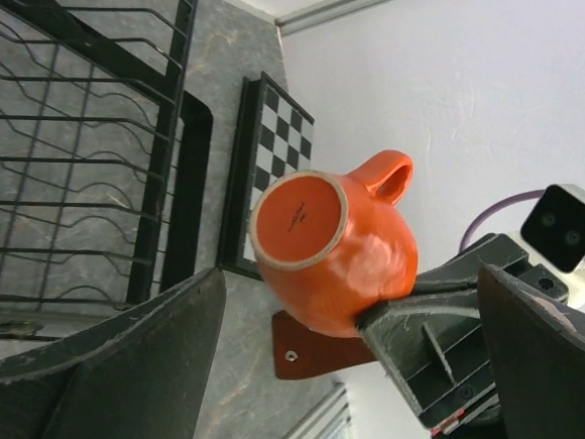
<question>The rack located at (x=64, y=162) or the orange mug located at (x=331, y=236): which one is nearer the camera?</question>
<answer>The orange mug</answer>
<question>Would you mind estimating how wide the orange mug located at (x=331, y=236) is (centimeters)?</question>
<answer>~6.3 centimeters</answer>
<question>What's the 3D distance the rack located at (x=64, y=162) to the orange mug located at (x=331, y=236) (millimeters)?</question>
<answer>~379 millimeters</answer>
